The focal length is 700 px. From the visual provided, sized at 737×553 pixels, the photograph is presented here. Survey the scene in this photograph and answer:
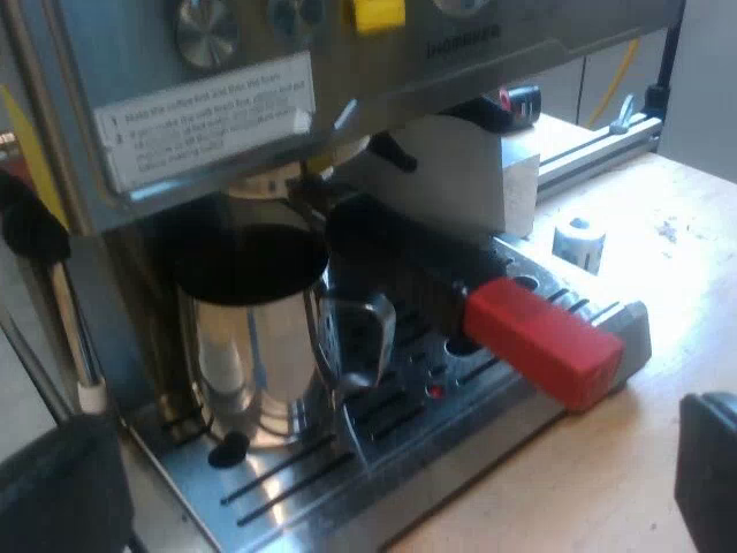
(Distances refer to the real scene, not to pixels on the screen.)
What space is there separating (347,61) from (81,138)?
88 mm

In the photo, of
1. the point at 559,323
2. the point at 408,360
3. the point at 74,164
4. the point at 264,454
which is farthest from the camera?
the point at 408,360

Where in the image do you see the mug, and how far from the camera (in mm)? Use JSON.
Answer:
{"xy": [253, 346], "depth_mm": 316}

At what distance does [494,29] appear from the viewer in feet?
0.875

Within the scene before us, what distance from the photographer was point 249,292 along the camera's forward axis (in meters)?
0.318

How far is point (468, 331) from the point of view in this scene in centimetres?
22.4

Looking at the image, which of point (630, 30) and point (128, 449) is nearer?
point (630, 30)

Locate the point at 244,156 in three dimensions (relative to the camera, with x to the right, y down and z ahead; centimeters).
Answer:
(-4.1, -4.3, 21.7)

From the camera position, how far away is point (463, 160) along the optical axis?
0.459 m

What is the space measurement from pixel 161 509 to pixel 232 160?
188 millimetres

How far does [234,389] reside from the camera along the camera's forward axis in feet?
1.089

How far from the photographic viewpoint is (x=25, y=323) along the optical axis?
430 millimetres

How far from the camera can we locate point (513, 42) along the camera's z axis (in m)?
0.276

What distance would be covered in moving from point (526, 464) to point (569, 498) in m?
0.031

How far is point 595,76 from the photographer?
1071 mm

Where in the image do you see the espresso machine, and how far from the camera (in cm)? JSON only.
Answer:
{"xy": [380, 69], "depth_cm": 23.9}

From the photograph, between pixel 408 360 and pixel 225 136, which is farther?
pixel 408 360

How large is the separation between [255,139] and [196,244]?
135mm

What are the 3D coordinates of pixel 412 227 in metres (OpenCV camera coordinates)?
(0.012, -0.024, 0.247)
